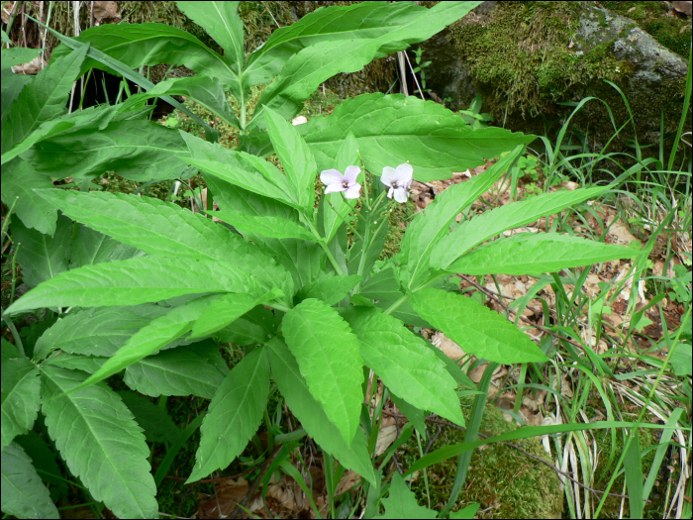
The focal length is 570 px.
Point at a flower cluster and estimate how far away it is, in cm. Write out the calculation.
Location: (354, 187)
Endpoints: (321, 181), (411, 181)
Apparent span = 411 − 321 = 90 px
Physical span ≈ 4.7 cm
Depth = focal length × physical span / apparent span = 570 × 4.7 / 90 = 29.8 cm
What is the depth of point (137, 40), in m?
0.358
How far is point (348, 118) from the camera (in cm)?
35.2
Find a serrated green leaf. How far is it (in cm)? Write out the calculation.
Location: (135, 282)
Endpoints: (8, 308), (251, 276)
Apparent span = √((251 − 8)² + (308 − 276)²) = 245 px
Physical span ≈ 10.8 cm
Depth = focal length × physical span / apparent span = 570 × 10.8 / 245 = 25.1 cm
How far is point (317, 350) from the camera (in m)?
0.258
